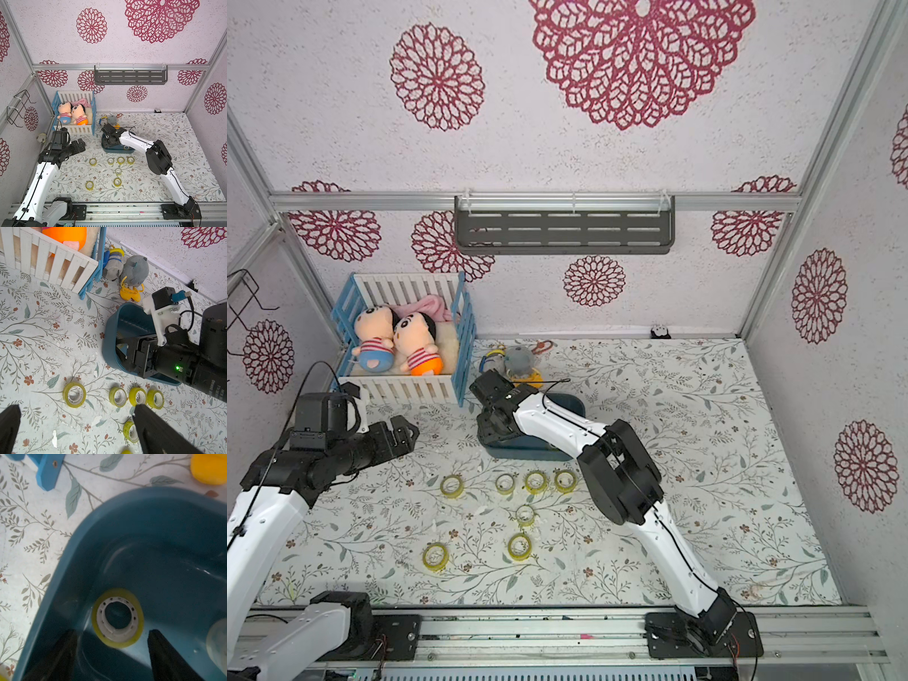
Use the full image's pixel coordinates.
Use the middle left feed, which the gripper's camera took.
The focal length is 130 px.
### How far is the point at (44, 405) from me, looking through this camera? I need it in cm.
23.3 centimetres

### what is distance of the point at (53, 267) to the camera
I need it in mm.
252 millimetres

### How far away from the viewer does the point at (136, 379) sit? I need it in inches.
15.8 inches

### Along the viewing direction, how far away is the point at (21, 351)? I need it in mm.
224 millimetres

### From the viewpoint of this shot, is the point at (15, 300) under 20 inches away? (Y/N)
Y

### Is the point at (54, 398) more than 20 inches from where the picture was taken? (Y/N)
N

